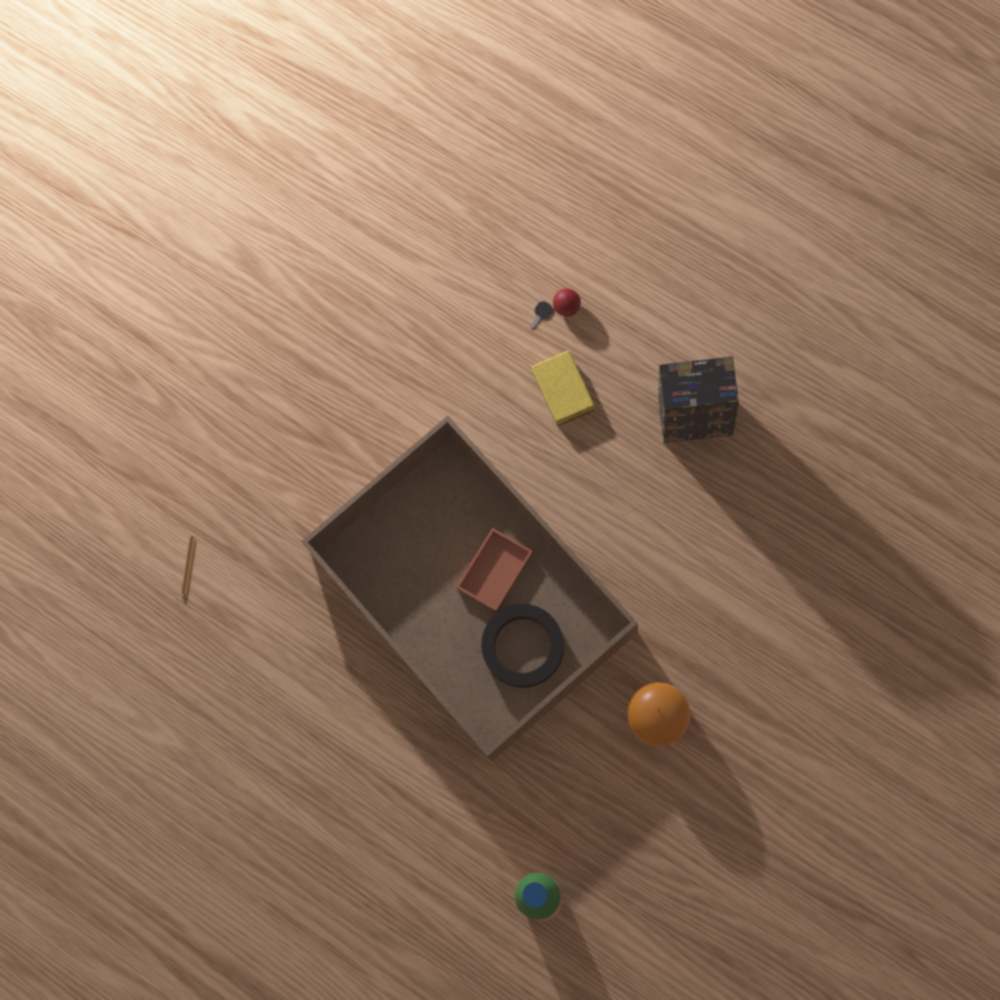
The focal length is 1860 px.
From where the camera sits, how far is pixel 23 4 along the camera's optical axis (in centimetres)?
277.9

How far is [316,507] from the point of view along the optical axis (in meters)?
2.56

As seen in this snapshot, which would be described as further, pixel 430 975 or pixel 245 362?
pixel 245 362

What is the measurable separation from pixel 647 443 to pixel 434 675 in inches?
16.93

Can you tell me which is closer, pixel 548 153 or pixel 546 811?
pixel 546 811

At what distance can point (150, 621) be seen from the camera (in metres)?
2.54

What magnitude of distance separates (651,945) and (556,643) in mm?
408

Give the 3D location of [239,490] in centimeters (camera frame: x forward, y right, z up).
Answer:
(257.5, -36.1, 1.3)

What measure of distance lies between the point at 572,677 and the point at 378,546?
0.34 metres

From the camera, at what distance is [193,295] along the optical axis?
104.25 inches

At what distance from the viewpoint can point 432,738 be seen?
2473 millimetres

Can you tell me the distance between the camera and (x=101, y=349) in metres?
2.64

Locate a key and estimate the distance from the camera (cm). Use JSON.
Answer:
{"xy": [542, 312], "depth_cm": 259.9}

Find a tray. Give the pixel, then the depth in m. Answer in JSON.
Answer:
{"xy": [494, 570], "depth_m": 2.514}

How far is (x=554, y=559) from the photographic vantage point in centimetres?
251.5

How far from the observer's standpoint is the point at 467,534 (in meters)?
2.53

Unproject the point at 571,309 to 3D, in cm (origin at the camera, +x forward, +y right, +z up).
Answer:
(256.7, 9.9, 26.3)

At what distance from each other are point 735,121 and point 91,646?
1.17 meters
